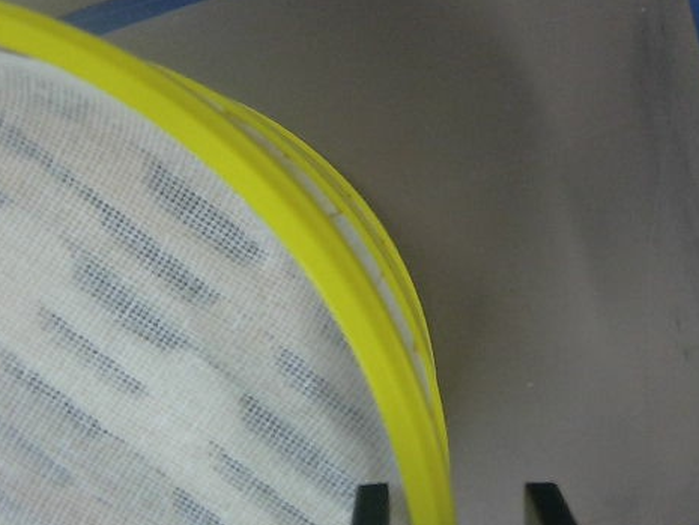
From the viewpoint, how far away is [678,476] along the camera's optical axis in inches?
9.34

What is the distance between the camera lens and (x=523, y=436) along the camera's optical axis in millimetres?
242

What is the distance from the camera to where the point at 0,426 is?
0.540 feet

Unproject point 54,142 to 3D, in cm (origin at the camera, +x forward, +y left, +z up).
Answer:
(15.2, 6.1, 2.5)

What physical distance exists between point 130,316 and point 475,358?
12.6 centimetres

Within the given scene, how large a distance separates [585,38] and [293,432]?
0.524ft

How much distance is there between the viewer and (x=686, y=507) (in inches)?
9.38

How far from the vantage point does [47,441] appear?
164 mm

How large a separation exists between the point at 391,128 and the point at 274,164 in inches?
4.86

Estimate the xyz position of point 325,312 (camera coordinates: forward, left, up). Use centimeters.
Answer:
(14.9, 0.5, -1.1)

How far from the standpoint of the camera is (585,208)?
0.231m

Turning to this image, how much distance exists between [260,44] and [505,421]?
155 mm

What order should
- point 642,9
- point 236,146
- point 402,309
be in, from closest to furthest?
point 236,146, point 402,309, point 642,9

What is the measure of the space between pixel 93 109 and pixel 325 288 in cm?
6.8

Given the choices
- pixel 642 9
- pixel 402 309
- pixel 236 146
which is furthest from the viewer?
pixel 642 9

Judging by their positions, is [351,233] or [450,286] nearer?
[351,233]

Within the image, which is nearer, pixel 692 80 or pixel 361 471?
pixel 361 471

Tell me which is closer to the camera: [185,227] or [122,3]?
[185,227]

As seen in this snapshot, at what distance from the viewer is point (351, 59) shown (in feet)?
0.768

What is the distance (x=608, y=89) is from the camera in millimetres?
226

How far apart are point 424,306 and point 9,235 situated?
0.131 metres

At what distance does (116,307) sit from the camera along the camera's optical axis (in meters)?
0.158

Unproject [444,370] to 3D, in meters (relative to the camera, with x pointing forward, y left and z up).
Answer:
(0.242, -0.033, -0.038)
